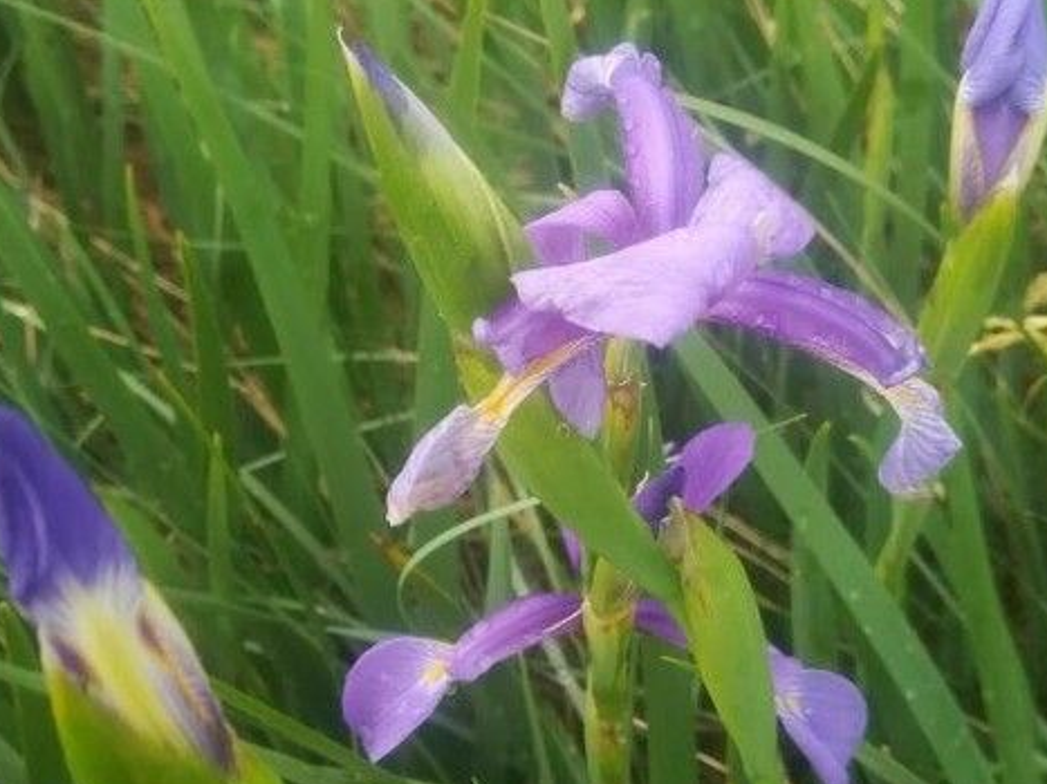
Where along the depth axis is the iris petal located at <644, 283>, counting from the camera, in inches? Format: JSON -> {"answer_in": 12.3}
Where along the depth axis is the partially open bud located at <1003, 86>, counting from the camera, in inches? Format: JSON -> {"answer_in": 14.9}
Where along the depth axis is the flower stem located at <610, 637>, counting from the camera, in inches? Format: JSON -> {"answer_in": 15.3}
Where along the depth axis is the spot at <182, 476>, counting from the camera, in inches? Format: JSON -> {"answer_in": 20.1}
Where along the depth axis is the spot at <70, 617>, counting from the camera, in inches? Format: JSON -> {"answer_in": 11.8}
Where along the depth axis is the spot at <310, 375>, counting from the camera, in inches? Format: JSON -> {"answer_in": 18.8}
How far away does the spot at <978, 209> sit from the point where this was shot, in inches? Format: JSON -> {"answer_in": 15.3}
